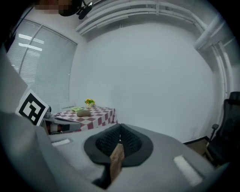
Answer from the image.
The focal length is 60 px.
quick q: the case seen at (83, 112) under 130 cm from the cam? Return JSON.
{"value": true}
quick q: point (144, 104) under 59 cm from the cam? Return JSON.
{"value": false}
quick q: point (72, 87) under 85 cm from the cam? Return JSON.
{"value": false}
